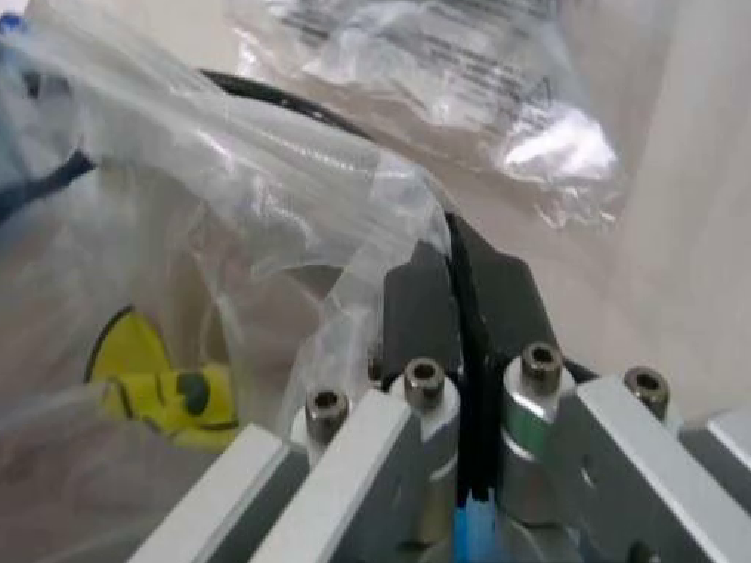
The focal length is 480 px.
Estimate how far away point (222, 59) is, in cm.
52.7
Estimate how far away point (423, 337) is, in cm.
9.9
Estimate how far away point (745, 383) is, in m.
0.400
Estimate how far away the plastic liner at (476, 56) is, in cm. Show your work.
True span: about 31.8 cm
Edge pixels: (240, 56), (663, 56)
Apparent span = 663 - 240 = 423 px
Depth = focal length * true span / apparent span = 480 * 31.8 / 423 = 36.1 cm
